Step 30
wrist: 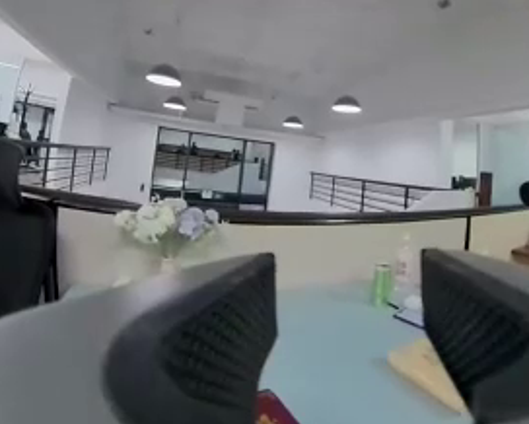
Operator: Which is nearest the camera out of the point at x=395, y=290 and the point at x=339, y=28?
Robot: the point at x=395, y=290
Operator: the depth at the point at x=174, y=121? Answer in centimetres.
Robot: 729cm
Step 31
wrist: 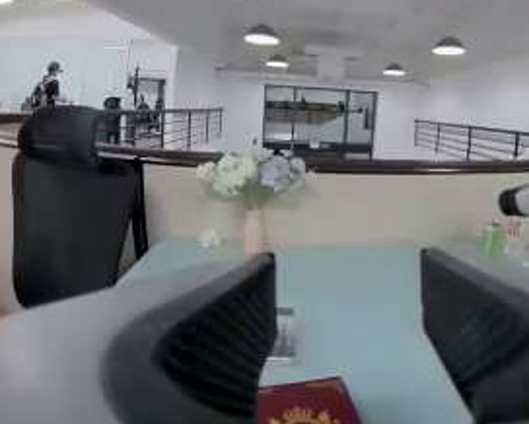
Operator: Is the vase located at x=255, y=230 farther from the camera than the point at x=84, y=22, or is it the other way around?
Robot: the point at x=84, y=22
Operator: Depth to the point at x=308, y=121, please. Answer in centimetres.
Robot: 720cm
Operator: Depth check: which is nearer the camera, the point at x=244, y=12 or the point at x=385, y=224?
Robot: the point at x=385, y=224
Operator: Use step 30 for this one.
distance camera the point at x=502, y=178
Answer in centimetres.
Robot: 418cm
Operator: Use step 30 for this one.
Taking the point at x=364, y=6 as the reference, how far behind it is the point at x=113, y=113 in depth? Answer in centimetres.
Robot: 388cm
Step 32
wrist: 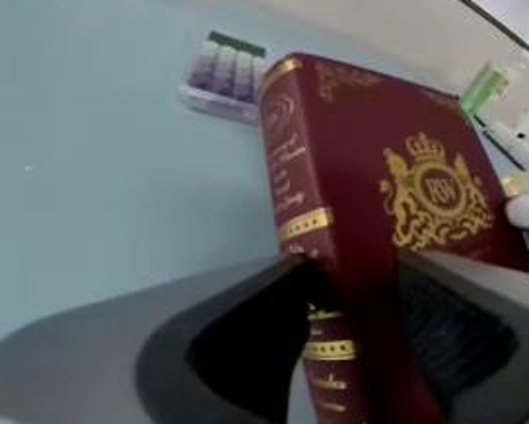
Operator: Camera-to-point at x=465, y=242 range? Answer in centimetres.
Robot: 14cm
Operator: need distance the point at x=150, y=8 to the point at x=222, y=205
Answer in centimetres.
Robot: 34cm
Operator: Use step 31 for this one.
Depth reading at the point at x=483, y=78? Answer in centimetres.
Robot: 417cm
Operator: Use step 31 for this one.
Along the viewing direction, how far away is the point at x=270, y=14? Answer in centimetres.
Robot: 486cm
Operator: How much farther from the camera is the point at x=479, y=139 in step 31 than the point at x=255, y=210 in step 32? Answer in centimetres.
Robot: 418cm
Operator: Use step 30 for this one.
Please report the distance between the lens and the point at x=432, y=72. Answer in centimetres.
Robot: 363cm
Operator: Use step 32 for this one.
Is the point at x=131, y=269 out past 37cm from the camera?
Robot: no
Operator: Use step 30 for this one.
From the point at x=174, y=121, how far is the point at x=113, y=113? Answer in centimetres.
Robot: 151cm
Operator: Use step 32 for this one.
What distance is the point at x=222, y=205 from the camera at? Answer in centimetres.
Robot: 21cm
